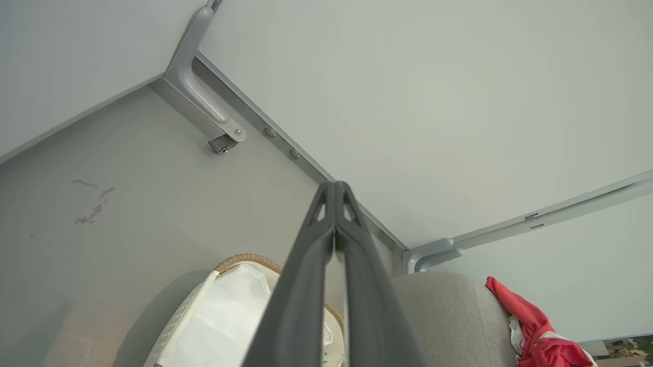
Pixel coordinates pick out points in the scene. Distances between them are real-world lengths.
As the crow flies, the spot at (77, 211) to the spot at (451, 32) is 732 millimeters.
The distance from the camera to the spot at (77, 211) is 373 millimeters.
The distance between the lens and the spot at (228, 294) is 408 millimeters.
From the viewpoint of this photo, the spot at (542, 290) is 937 millimeters away.
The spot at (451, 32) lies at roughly 476 millimeters from the camera.
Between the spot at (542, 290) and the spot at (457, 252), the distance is 429 millimeters.
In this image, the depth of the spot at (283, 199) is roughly 699 millimeters.
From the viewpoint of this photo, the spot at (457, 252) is 879 millimeters away.
